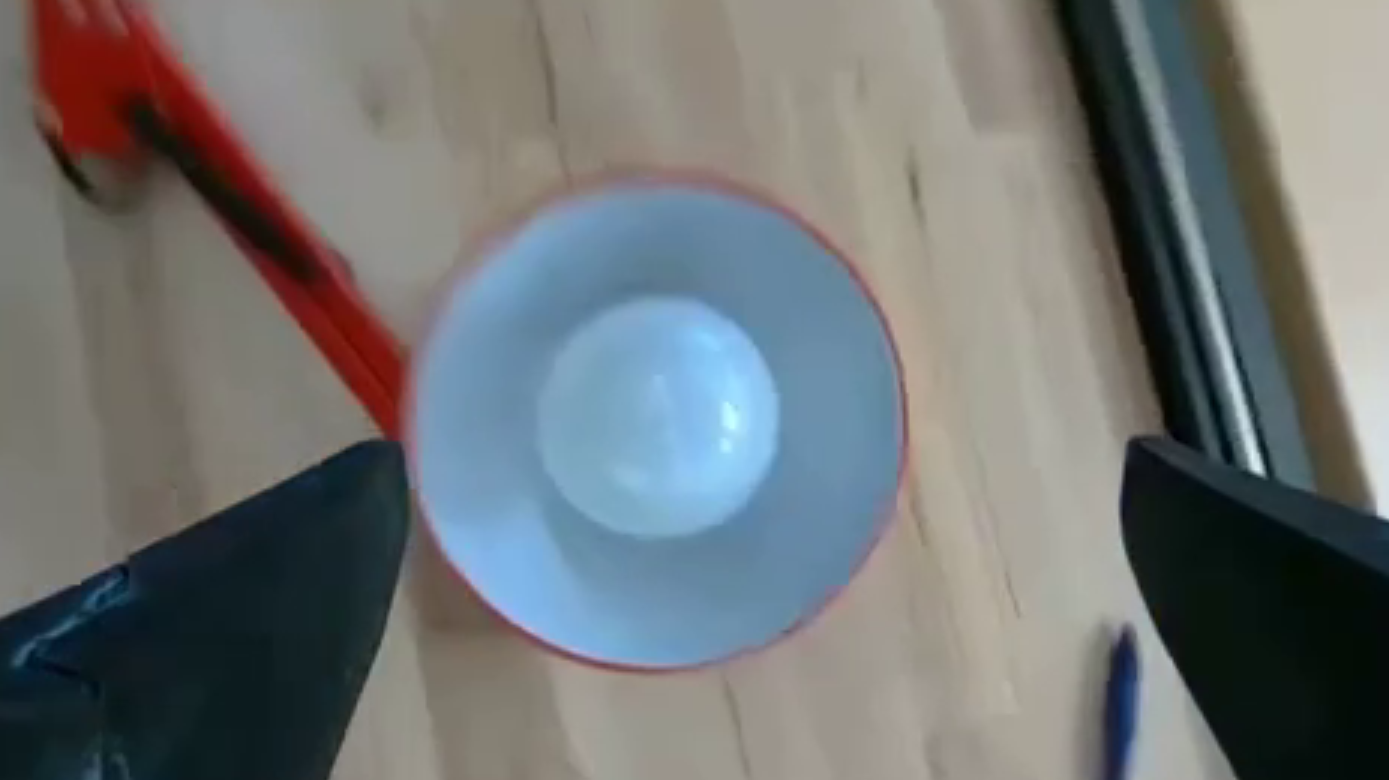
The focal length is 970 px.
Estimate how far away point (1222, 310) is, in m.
0.420
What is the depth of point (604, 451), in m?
0.231
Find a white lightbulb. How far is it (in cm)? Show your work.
Position in the image: (658, 415)
Edges: (571, 505), (743, 333)
Apparent size = sqrt((743 - 571)^2 + (505 - 333)^2) = 243 px
Physical size: about 5.9 cm
Distance from the camera = focal length * physical size / apparent size = 970 * 5.9 / 243 = 23.6 cm
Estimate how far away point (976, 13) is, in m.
0.423
